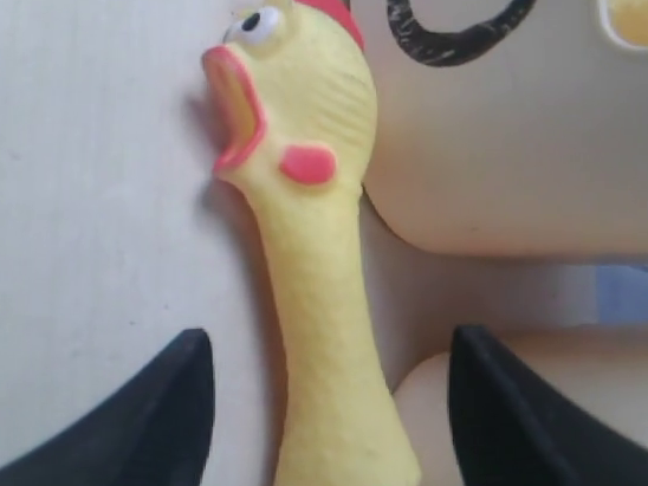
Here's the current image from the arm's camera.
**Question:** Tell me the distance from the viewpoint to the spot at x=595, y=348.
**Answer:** 0.20 m

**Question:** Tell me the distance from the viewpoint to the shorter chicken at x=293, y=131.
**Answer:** 0.16 m

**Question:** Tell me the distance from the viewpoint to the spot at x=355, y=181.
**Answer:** 0.17 m

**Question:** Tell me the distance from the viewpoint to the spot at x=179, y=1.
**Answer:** 0.17 m

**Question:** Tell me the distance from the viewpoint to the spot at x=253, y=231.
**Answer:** 0.18 m

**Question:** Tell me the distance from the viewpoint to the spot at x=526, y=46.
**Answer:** 0.16 m

